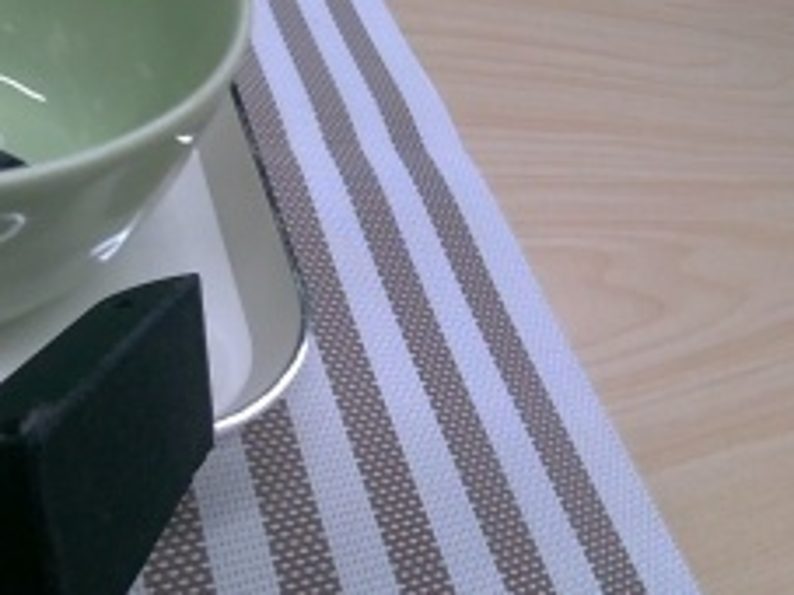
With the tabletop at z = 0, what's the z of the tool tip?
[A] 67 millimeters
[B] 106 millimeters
[A]
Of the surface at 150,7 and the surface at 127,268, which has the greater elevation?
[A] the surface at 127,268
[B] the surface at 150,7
[B]
